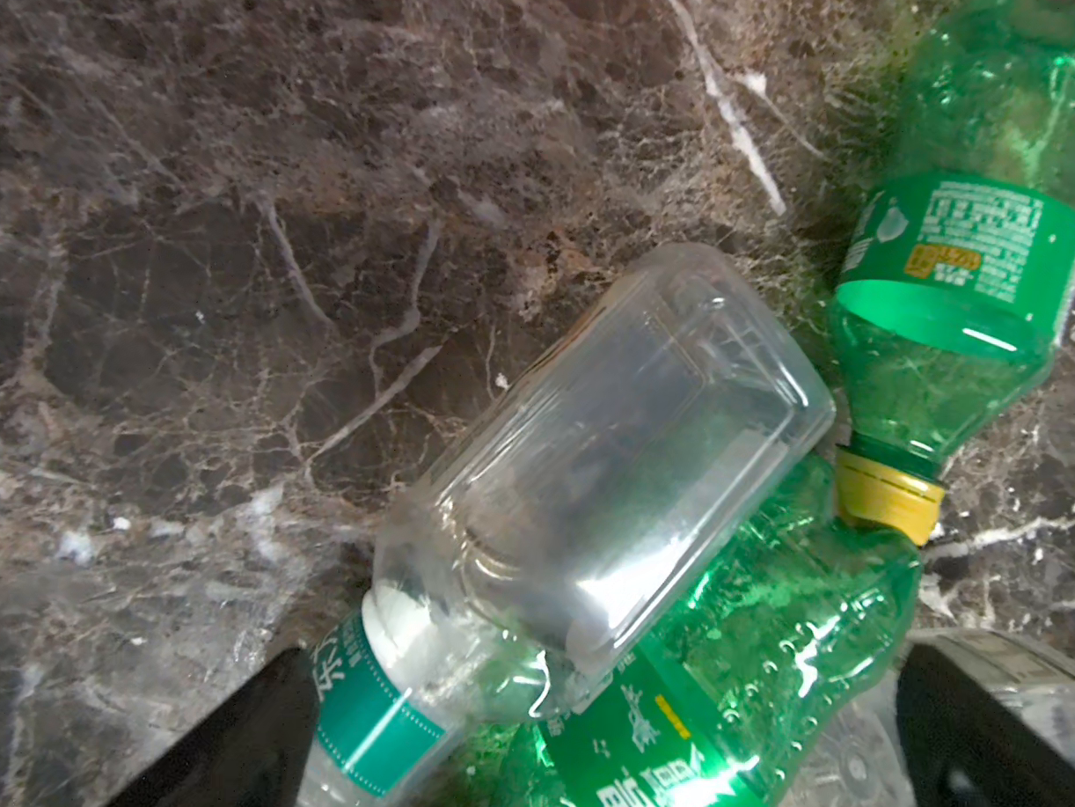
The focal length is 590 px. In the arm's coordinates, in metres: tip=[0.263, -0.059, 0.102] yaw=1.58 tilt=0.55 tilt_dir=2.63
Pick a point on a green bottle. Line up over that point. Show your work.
Green bottle: at (967, 250)
Where the gripper would land: (546, 588)
Gap right in the image ≈ 0.114 m
Gap up in the image ≈ 0.073 m
Image right, in the arm's axes = (cos(yaw), sin(yaw)) = (cos(1.58), sin(1.58)) = (-0.009, 1.000)
Image up, in the arm's axes = (-sin(yaw), cos(yaw)) = (-1.000, -0.009)
Move = gap right × image right + gap up × image up = 0.114 × (-0.009, 1.000) + 0.073 × (-1.000, -0.009) = (-0.074, 0.113) m
Goal = tip + move = (0.263, -0.059) + (-0.074, 0.113) = (0.189, 0.054) m
Distance to move = √((-0.074)² + 0.113²) = 0.135 m
Lined up before the move (within 0.02 m)? 0.135 ≥ 0.02, so no
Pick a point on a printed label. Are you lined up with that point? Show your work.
Printed label: at (375, 734)
Where the gripper would land: (546, 588)
Gap right in the image ≈ -0.036 m
Gap up in the image ≈ -0.029 m
Image right, in the arm's axes = (cos(yaw), sin(yaw)) = (cos(1.58), sin(1.58)) = (-0.009, 1.000)
Image up, in the arm's axes = (-sin(yaw), cos(yaw)) = (-1.000, -0.009)
Move = gap right × image right + gap up × image up = -0.036 × (-0.009, 1.000) + (-0.029) × (-1.000, -0.009) = (0.029, -0.036) m
Goal = tip + move = (0.263, -0.059) + (0.029, -0.036) = (0.292, -0.095) m
Distance to move = √(0.029² + (-0.036)²) = 0.046 m
Lined up (within 0.02 m)? 0.046 ≥ 0.02, so no
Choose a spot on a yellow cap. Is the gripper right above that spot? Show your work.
Yellow cap: at (879, 495)
Where the gripper would land: (546, 588)
Gap right in the image ≈ 0.099 m
Gap up in the image ≈ 0.009 m
Image right, in the arm's axes = (cos(yaw), sin(yaw)) = (cos(1.58), sin(1.58)) = (-0.009, 1.000)
Image up, in the arm's axes = (-sin(yaw), cos(yaw)) = (-1.000, -0.009)
Move = gap right × image right + gap up × image up = 0.099 × (-0.009, 1.000) + 0.009 × (-1.000, -0.009) = (-0.010, 0.099) m
Goal = tip + move = (0.263, -0.059) + (-0.010, 0.099) = (0.253, 0.040) m
Distance to move = √((-0.010)² + 0.099²) = 0.100 m
Lined up (within 0.02 m)? 0.100 ≥ 0.02, so no
